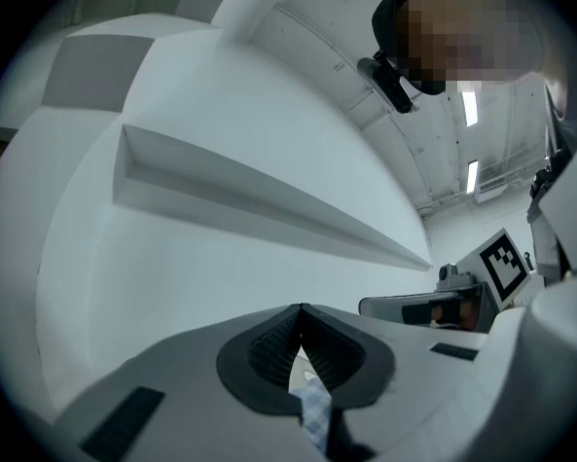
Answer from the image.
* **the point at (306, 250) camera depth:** 61.9 centimetres
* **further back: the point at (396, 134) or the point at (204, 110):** the point at (396, 134)
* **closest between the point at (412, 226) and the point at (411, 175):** the point at (412, 226)
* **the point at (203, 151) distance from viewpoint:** 32.0 centimetres
